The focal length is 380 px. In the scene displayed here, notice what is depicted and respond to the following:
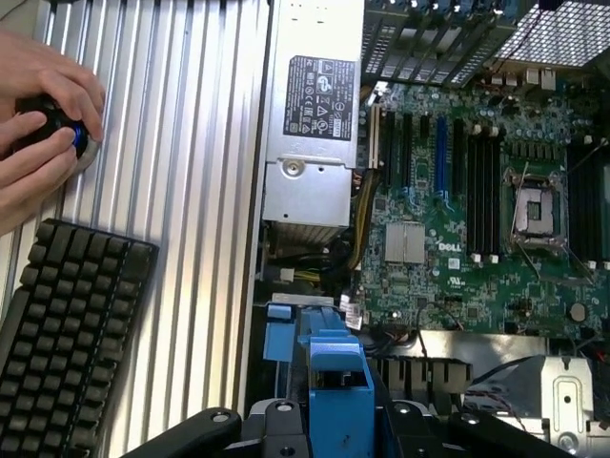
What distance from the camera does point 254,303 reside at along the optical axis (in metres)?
0.266

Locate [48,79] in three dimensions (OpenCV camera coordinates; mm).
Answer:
(-262, -157, 379)

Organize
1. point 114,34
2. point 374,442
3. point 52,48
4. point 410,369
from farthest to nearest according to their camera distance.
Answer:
point 114,34
point 52,48
point 410,369
point 374,442

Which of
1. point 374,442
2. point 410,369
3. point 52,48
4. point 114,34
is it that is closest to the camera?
point 374,442

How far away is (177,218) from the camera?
42.9 cm

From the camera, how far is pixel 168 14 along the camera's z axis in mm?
455

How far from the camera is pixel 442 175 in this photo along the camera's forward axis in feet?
1.378

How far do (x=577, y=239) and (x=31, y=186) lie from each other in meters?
0.589

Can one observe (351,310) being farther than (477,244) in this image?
No

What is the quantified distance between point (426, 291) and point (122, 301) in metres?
0.320

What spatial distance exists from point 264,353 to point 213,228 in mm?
206

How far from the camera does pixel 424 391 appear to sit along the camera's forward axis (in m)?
0.324

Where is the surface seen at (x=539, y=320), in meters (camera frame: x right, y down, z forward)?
(0.262, 0.097, 0.414)

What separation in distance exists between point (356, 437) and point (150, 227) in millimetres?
377

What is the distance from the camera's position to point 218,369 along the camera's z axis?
41.2 cm

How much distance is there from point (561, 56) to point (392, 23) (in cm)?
20.6

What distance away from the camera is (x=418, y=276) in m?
0.411

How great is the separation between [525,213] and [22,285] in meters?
0.549

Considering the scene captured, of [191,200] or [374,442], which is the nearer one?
[374,442]

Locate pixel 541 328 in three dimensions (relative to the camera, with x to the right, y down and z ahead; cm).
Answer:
(26.4, 10.6, 41.3)

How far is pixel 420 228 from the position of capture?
40.9 centimetres

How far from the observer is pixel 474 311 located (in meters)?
0.409

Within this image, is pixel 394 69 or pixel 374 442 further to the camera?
pixel 394 69
